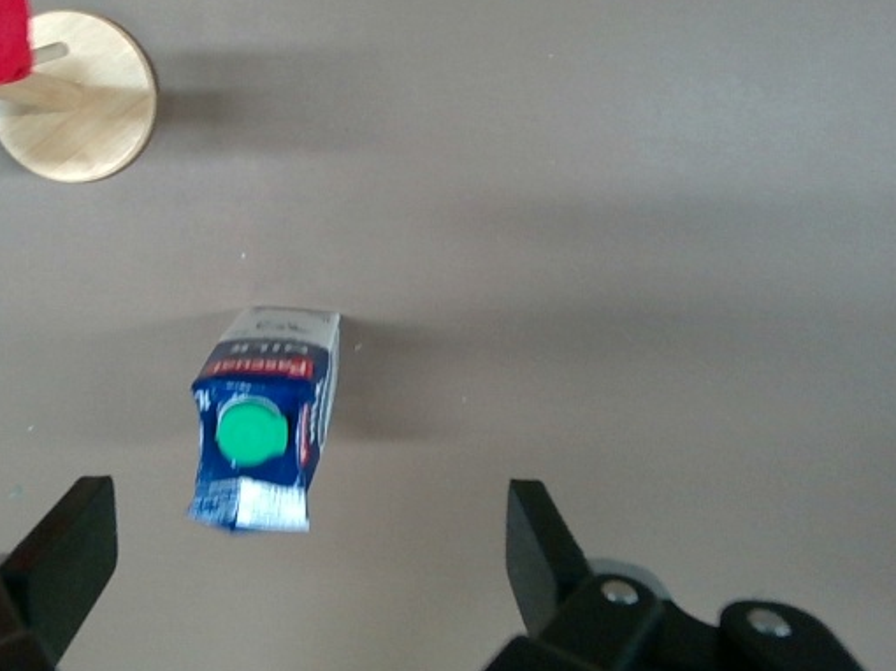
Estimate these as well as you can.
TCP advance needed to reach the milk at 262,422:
17.8 cm
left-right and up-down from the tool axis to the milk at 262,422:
3.6 cm left, 3.4 cm down
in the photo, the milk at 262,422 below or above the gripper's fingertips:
above
